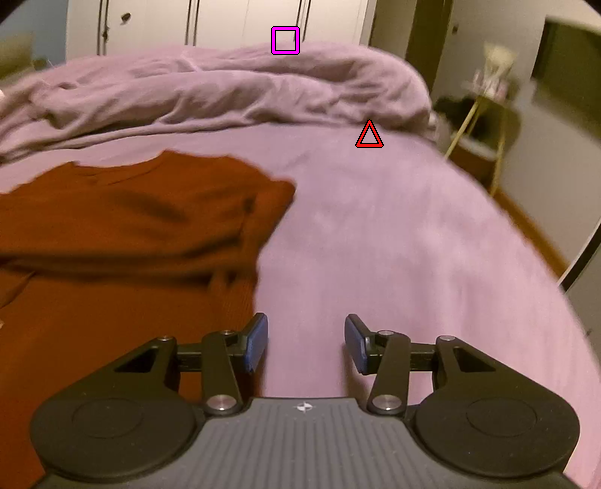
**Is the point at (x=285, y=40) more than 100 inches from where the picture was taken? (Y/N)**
N

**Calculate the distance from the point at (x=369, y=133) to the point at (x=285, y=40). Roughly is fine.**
67 inches or so.

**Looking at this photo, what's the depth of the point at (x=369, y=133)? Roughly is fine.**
It's about 21 inches away.

